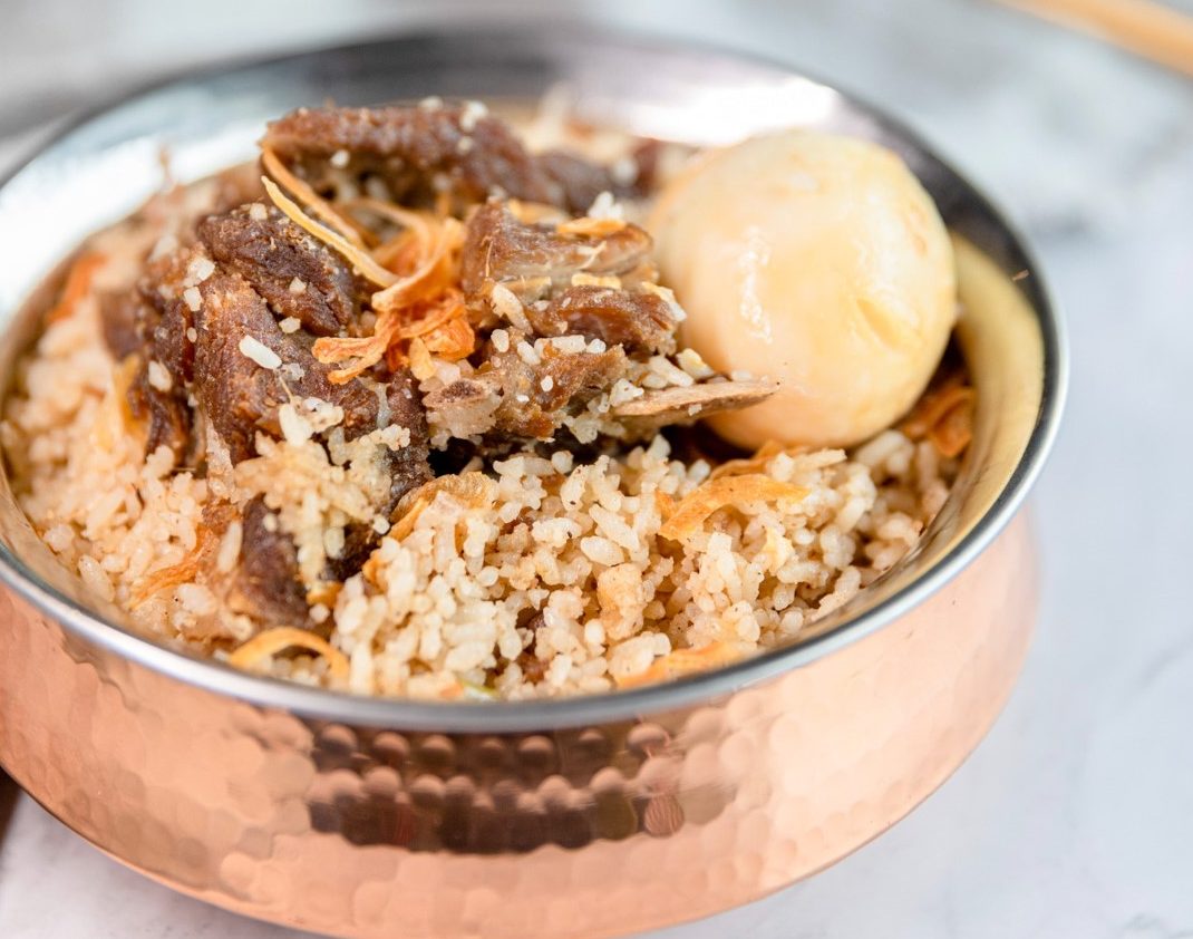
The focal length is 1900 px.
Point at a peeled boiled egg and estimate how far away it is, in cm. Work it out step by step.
Position in the image: (811, 280)
Edges: (736, 147), (886, 426)
Size in pixels = sqrt((886 - 736)^2 + (426 - 147)^2) = 317 px
Real size: about 4.6 cm
Depth = focal length * real size / size in pixels = 1900 * 4.6 / 317 = 27.6 cm
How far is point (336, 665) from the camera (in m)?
0.237
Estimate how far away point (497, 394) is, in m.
0.255
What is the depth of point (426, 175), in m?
0.298
